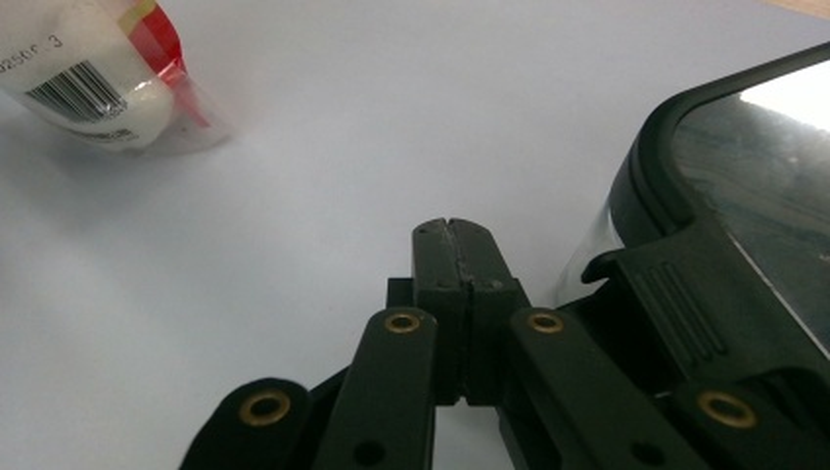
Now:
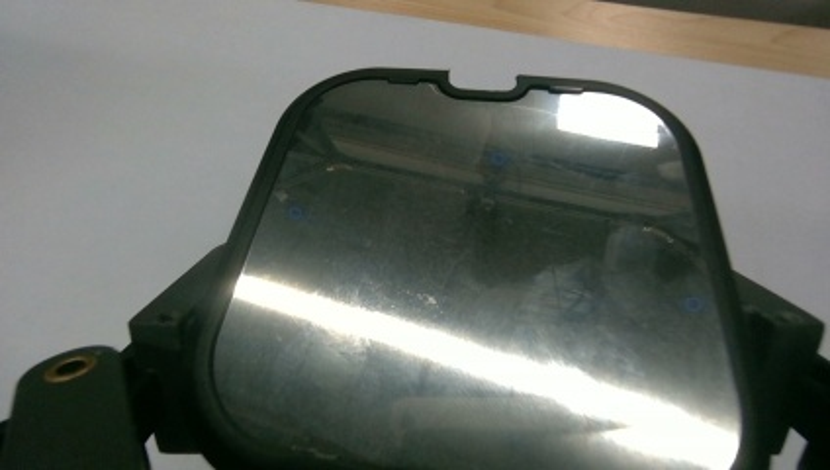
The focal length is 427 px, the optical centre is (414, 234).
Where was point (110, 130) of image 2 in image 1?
[387, 67]
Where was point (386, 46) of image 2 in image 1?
[680, 23]
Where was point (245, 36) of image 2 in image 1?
out of view
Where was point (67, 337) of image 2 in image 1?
[358, 264]
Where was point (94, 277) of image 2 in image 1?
[379, 212]
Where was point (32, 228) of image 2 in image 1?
[322, 152]
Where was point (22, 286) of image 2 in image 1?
[317, 206]
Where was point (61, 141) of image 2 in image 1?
[343, 71]
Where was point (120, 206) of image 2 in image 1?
[400, 148]
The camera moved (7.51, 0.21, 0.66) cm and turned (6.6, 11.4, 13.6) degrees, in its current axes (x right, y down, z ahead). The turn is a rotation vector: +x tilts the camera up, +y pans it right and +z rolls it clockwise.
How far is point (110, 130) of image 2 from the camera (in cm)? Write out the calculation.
Match in image 1: (387, 67)
Lens distortion: small
With the camera's turn undone = (387, 67) rotated by (-6.6, -11.4, -13.6) degrees = (269, 137)
Disparity in x = 269 - 110 = 159 px
Pixels from centre = 269 - 414 = -145 px
Depth = (focal length · move right - pixels from centre · move ahead) / disparity = (427 · 7.51 - (-145) · 0.66) / 159 = (3206.77 - (-95.7)) / 159 = 3302.47 / 159 = 20.8 cm
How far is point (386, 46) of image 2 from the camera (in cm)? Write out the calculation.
Match in image 1: (680, 23)
Lens distortion: small
With the camera's turn undone = (680, 23) rotated by (-6.6, -11.4, -13.6) degrees = (522, 56)
Disparity in x = 522 - 386 = 136 px
Pixels from centre = 522 - 414 = 108 px
Depth = (focal length · move right - pixels from centre · move ahead) / disparity = (427 · 7.51 - 108 · 0.66) / 136 = (3206.77 - 71.28) / 136 = 3135.49 / 136 = 23.1 cm
